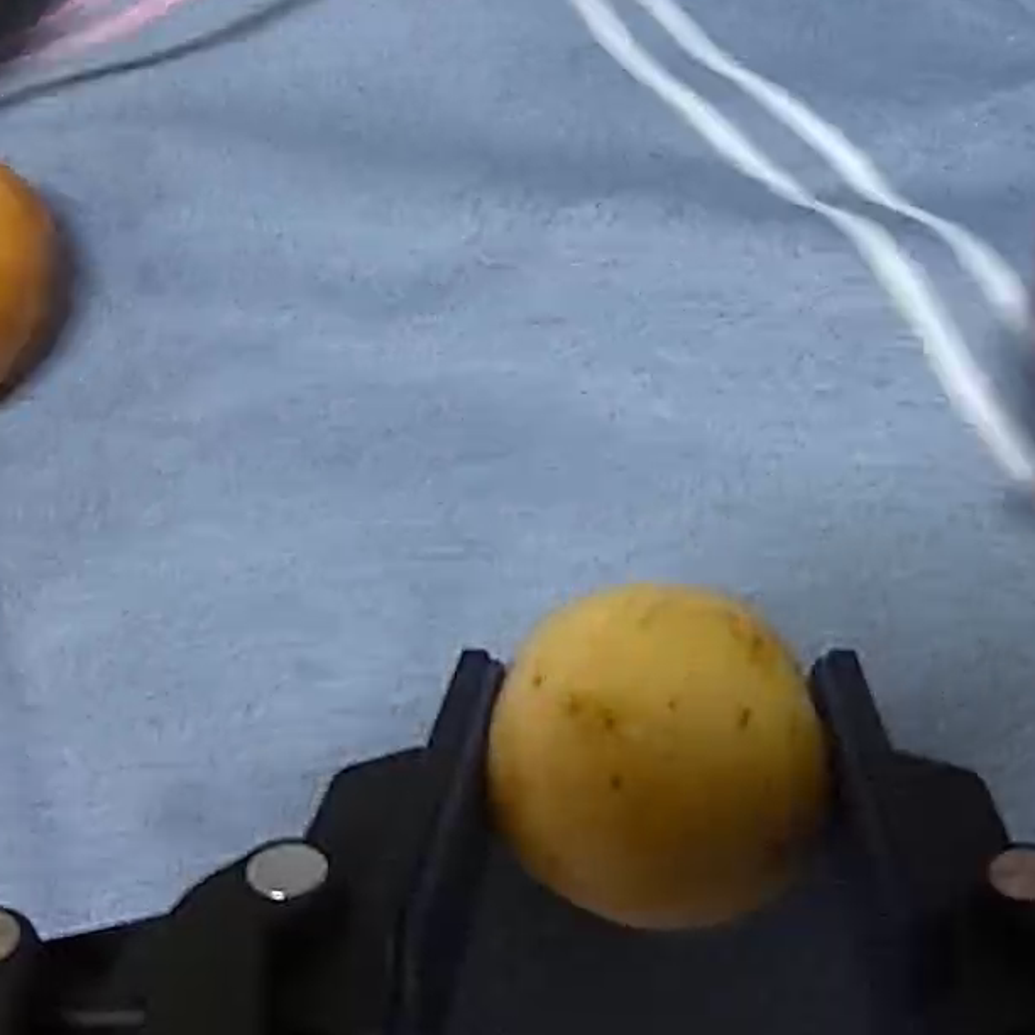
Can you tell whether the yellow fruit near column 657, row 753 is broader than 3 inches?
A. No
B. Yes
A
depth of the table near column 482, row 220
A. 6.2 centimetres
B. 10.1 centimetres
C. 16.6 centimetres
C
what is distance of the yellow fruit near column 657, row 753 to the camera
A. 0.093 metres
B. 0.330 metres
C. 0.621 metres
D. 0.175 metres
A
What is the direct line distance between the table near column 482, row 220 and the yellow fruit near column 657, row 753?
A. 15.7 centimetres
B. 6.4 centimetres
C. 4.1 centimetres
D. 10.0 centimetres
D
